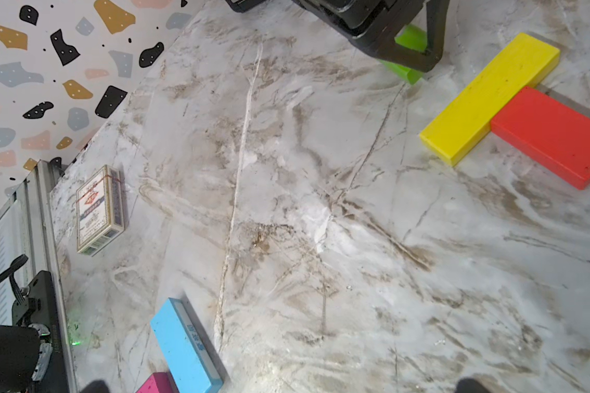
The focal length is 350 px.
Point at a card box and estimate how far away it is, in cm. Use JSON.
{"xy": [99, 209], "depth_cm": 40.8}
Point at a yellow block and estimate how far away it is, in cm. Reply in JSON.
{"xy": [489, 96], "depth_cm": 22.7}
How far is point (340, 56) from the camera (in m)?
0.323
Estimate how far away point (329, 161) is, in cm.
29.1
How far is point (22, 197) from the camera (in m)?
0.563
